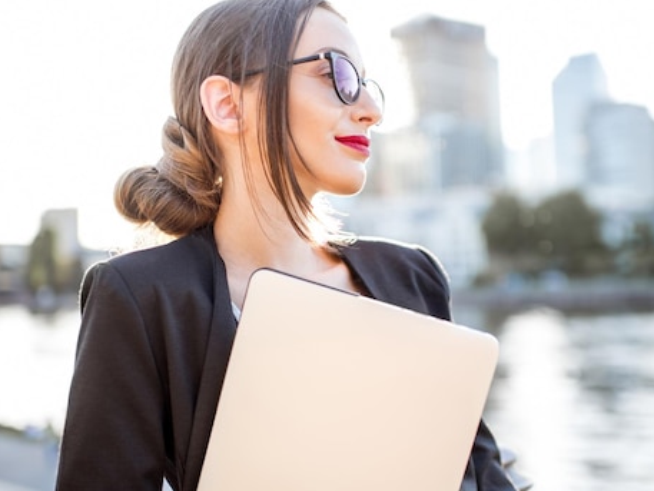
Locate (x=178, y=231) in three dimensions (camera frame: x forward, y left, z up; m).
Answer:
(1.08, 0.21, 0.02)

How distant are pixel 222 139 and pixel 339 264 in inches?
10.8

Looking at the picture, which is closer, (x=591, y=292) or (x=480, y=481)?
(x=480, y=481)

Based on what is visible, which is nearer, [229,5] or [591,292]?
[229,5]

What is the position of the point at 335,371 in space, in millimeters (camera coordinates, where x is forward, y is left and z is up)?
(827, -10, -139)

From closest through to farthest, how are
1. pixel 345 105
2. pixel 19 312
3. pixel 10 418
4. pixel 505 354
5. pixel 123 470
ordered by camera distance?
pixel 123 470 < pixel 345 105 < pixel 10 418 < pixel 505 354 < pixel 19 312

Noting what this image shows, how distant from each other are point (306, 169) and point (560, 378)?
26743mm

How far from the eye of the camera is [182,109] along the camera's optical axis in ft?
3.61

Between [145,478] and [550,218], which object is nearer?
[145,478]

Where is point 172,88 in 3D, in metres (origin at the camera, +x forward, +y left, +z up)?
(1.12, 0.23, 0.23)

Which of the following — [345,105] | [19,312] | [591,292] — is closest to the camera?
[345,105]

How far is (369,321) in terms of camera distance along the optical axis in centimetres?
83

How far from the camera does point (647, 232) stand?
2223 inches

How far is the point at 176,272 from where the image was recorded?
970 mm

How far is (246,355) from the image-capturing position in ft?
2.72

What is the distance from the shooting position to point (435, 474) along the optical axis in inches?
34.6

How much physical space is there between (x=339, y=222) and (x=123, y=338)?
17.9 inches

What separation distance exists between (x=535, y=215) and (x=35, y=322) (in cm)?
3853

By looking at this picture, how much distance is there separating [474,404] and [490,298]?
52.2 meters

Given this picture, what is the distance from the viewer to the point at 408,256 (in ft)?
3.97

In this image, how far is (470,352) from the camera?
86 centimetres

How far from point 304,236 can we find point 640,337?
36639 millimetres

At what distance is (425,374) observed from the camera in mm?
846
